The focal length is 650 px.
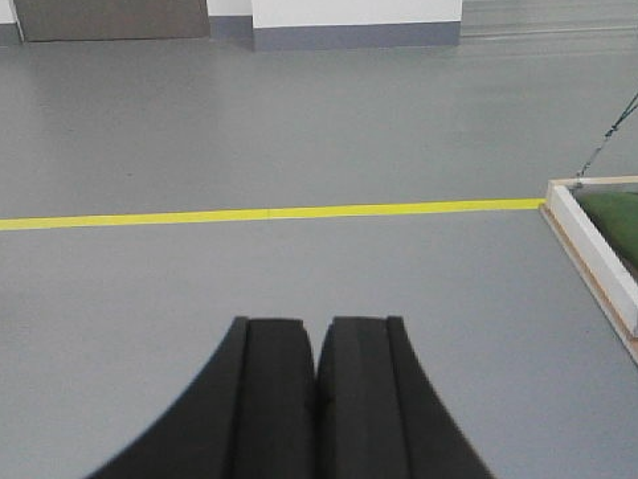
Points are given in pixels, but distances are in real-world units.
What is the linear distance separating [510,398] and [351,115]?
136.7cm

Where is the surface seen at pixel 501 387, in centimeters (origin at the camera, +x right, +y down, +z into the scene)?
(35.1, 28.4, 129.0)

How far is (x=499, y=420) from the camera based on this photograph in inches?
48.27

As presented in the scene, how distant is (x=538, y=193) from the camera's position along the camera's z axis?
6.187ft

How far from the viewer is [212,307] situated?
4.948ft

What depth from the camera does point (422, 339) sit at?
1.399 metres

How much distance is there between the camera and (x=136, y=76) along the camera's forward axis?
2.792 meters

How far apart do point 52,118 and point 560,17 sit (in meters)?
2.312

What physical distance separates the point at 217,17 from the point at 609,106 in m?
1.834

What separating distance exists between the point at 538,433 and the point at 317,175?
1.063 m

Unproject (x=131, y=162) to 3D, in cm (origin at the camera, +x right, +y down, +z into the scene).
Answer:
(-61.2, -25.4, 213.1)

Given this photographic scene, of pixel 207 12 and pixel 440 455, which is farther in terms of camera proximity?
pixel 207 12

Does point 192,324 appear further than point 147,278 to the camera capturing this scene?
No

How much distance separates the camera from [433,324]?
143.7cm

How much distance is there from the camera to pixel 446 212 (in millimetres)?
1807

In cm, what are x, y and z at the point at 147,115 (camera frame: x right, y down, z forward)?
(-64.5, -46.7, 244.3)

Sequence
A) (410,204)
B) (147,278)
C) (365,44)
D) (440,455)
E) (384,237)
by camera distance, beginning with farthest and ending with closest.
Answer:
(365,44)
(410,204)
(384,237)
(147,278)
(440,455)

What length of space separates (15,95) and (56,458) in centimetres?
191.8

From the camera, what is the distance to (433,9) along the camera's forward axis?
114.73 inches

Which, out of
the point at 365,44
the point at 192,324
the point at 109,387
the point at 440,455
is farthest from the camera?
the point at 365,44

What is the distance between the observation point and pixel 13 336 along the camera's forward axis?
1.456m

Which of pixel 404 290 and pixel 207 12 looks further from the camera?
pixel 207 12

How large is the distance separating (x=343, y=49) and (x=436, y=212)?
4.763 ft
